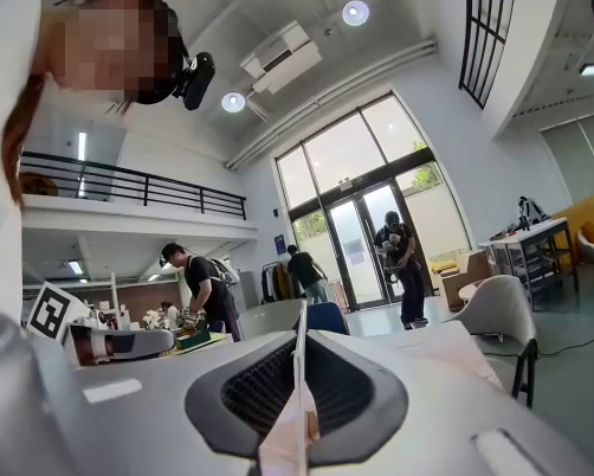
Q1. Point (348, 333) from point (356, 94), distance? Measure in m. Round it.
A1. about 4.77 meters

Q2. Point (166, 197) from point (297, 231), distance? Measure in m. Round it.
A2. about 3.17 meters

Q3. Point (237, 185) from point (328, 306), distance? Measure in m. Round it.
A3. about 4.99 meters

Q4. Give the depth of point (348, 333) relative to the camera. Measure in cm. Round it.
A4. about 103 centimeters

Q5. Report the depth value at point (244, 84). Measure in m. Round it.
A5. about 3.68 meters

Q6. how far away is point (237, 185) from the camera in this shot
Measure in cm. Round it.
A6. about 527 centimeters

